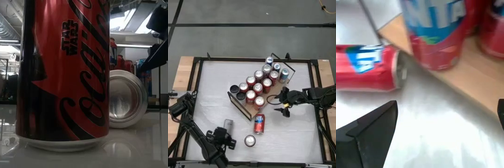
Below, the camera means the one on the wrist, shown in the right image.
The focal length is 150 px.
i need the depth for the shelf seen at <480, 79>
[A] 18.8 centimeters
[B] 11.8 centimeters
A

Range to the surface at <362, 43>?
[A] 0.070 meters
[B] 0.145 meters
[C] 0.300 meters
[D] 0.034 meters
C

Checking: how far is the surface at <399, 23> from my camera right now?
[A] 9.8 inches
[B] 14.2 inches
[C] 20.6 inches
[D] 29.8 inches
A

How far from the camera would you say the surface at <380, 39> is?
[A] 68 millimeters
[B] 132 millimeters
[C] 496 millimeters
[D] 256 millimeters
D

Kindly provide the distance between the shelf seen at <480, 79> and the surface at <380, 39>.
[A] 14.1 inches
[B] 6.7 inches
B

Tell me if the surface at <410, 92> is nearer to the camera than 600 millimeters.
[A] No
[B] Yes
B

